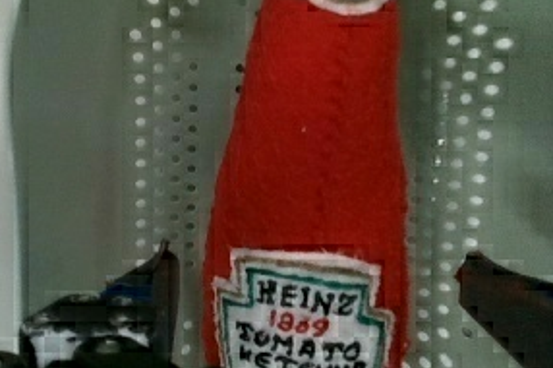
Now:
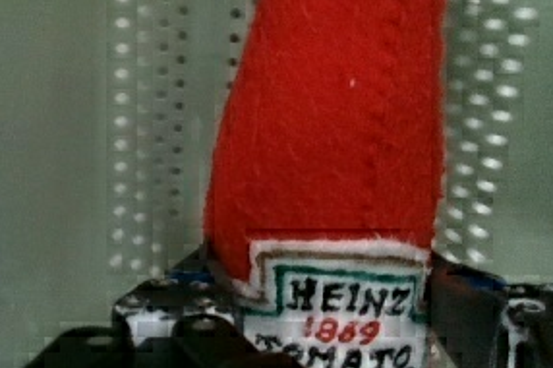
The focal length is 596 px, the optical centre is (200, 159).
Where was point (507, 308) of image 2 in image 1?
on the gripper
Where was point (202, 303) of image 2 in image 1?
on the gripper
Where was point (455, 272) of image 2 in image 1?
on the gripper
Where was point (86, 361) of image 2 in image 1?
on the gripper
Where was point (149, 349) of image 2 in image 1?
on the gripper
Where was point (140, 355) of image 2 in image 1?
on the gripper
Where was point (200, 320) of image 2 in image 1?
on the gripper
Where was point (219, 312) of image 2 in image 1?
on the gripper
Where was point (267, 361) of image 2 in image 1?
on the gripper
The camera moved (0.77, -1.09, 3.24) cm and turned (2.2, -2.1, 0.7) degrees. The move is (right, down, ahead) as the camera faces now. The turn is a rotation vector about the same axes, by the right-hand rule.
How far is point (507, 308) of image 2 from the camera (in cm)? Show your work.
Match in image 1: it moves with the camera, so can't triangulate
Depth by eye ~ 12.2 cm
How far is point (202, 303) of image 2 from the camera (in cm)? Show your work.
Match in image 1: it moves with the camera, so can't triangulate
Depth by eye ~ 11.9 cm
